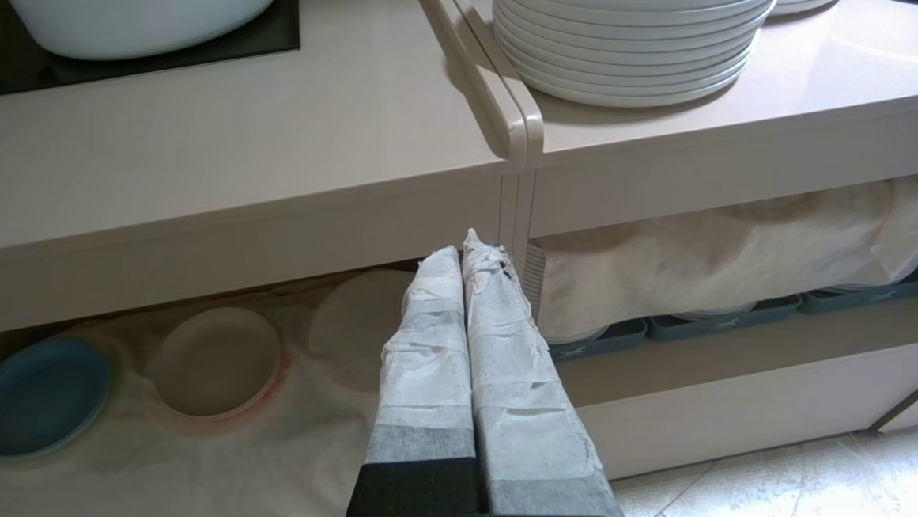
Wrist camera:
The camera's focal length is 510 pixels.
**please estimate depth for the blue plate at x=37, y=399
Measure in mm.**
776 millimetres

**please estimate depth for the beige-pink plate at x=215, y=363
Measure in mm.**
798 millimetres

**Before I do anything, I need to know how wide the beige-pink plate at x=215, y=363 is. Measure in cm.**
19.3 centimetres

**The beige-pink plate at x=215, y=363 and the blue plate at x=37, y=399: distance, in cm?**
27.5 centimetres

